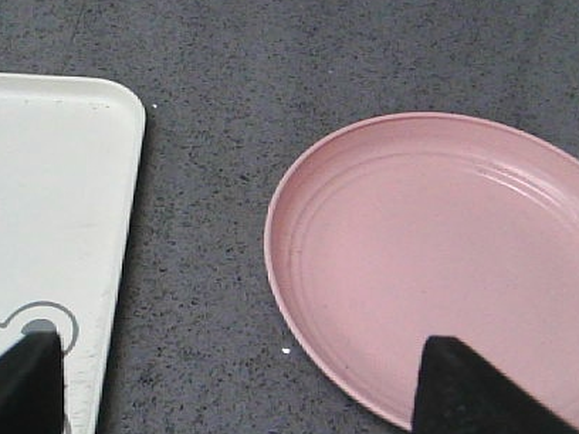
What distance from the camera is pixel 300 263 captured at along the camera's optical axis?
36.0 centimetres

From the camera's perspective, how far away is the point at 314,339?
0.33 meters

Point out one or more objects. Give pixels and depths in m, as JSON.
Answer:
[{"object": "round pink plate", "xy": [473, 261], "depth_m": 0.377}]

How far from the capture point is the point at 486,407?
3.72 inches

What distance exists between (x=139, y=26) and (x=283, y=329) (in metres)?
0.26

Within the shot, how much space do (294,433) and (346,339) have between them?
5.1 centimetres

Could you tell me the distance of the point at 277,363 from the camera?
0.33 m

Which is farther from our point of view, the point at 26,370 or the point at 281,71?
the point at 281,71

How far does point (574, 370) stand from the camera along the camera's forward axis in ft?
1.11

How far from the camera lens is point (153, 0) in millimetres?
507

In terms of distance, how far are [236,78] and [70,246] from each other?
16.8 centimetres

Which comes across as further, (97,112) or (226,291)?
(97,112)

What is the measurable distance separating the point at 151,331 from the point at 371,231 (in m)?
0.13

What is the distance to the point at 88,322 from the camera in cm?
33.2

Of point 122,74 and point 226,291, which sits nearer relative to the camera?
point 226,291

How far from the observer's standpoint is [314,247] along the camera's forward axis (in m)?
0.37

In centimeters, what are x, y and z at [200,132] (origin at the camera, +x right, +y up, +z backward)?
(-5.4, 5.2, -42.7)

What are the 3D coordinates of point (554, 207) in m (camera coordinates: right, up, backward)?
(0.144, 0.005, -0.396)
